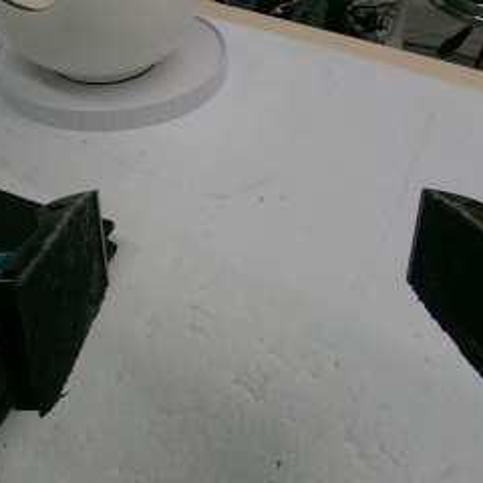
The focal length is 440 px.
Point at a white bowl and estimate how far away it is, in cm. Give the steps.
Position in the image: (97, 41)
Edge pixels: (7, 41), (178, 41)
Span in pixels = 178 - 7 = 171 px
Real span ≈ 10.2 cm
Depth = focal length * real span / span in pixels = 440 * 10.2 / 171 = 26.2 cm
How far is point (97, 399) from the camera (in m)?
0.166
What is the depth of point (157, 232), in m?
0.222
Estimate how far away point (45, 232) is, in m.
0.088
